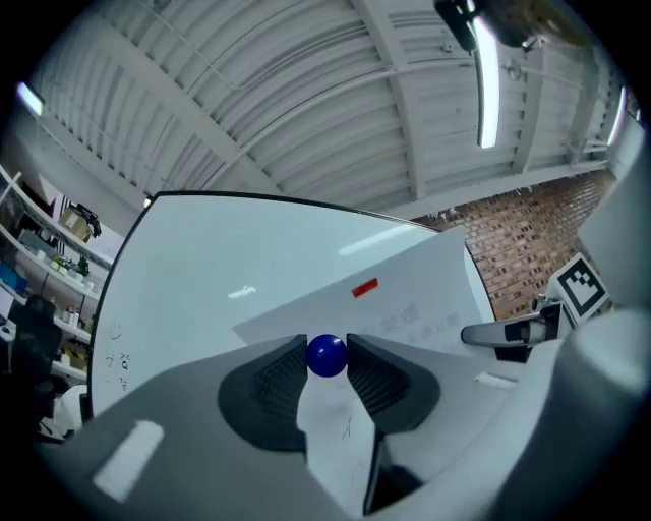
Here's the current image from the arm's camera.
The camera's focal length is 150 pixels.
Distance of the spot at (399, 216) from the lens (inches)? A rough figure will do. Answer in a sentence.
From the lens, the spot at (399, 216) is about 62 in away.
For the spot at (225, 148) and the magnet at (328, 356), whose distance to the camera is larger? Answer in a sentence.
Given the spot at (225, 148) and the magnet at (328, 356), the farther one from the lens is the spot at (225, 148).
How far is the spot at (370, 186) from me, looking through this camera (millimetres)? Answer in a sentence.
From the lens, the spot at (370, 186) is about 1662 mm away.
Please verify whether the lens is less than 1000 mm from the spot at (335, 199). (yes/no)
no
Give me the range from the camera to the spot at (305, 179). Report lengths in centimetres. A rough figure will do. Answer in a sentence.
The camera is separated from the spot at (305, 179) by 157 cm.
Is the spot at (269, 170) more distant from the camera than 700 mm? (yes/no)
yes
